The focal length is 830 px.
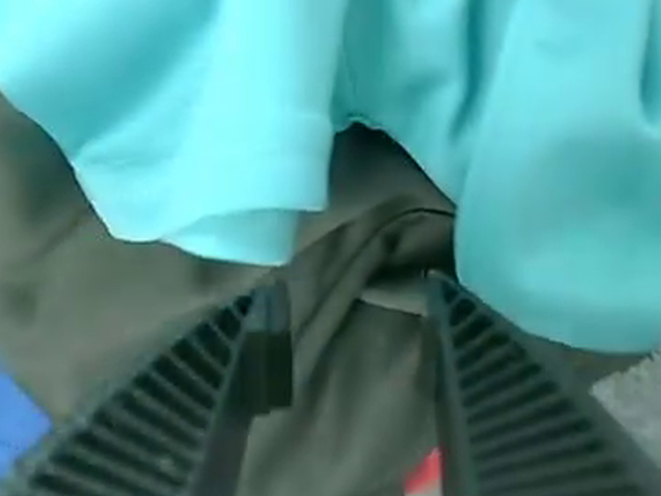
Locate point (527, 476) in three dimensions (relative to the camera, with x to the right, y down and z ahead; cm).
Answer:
(2.0, 2.3, 9.0)

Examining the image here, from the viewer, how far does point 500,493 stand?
8.8 cm

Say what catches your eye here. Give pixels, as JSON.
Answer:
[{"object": "dark olive shirt", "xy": [118, 302]}, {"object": "teal shirt", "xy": [373, 6]}]

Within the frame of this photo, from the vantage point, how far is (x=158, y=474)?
0.303 ft

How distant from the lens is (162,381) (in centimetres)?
10.7

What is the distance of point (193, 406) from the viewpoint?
0.103 m

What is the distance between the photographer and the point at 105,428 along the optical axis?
0.321 ft

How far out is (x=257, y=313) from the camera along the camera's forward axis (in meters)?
0.123

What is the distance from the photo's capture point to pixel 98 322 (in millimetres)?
190

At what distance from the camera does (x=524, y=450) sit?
94mm

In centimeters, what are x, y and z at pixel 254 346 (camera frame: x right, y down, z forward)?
(-1.1, 1.4, 11.9)
